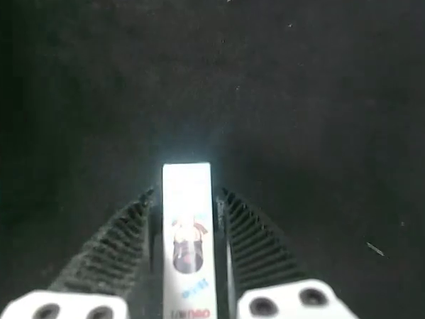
The range from the camera to the white eraser-like block at pixel (187, 234) is 121 mm.
Measured in 3D, the distance from point (415, 55) to point (333, 167) is 75 mm.
The camera is separated from point (333, 167) by 164 mm.
As far as I can tell, point (387, 261) is 165 mm from the camera.
From where the picture was taken, point (185, 110) is about 160 mm away.
Point (133, 55) is at a depth of 159 mm.
